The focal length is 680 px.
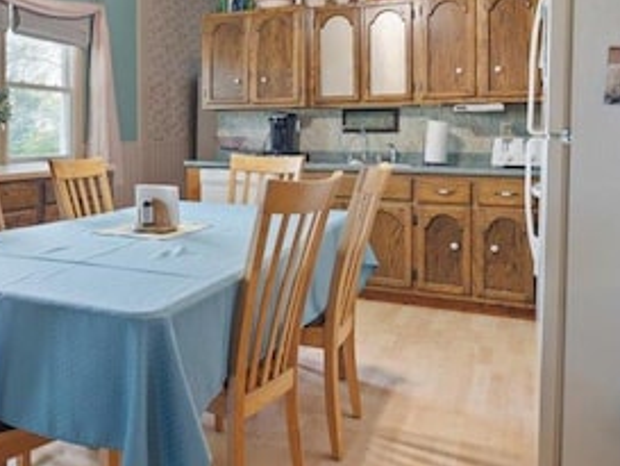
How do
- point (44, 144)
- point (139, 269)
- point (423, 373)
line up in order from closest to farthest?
1. point (139, 269)
2. point (423, 373)
3. point (44, 144)

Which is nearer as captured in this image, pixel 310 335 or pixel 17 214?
pixel 310 335

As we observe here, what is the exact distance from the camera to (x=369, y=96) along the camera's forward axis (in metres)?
5.01

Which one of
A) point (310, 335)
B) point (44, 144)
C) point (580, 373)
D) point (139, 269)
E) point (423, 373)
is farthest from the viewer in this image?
point (44, 144)

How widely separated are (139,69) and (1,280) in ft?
13.6

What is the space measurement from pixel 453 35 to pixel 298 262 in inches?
129

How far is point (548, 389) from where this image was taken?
2134mm

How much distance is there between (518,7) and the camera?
4.60m

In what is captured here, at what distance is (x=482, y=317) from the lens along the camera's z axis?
4.59 metres

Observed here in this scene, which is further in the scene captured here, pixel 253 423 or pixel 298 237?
pixel 253 423

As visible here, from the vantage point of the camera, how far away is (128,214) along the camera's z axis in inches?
104

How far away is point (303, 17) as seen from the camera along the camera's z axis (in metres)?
5.04

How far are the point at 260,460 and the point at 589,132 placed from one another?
1.44 metres

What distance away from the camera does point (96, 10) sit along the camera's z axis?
453 centimetres

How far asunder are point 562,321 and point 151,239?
3.83 feet

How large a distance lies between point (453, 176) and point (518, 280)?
0.72 meters

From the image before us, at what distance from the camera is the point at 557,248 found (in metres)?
2.07

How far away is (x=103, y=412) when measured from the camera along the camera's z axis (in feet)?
4.28

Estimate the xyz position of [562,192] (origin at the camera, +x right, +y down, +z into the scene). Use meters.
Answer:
(0.65, -0.12, 2.05)

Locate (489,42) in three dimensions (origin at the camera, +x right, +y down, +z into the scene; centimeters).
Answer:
(111, -125, 467)

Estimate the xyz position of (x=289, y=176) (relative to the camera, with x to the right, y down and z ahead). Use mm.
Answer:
(-112, -275, 3298)

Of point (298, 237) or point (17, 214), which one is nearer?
point (298, 237)

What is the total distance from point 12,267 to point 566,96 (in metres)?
1.53
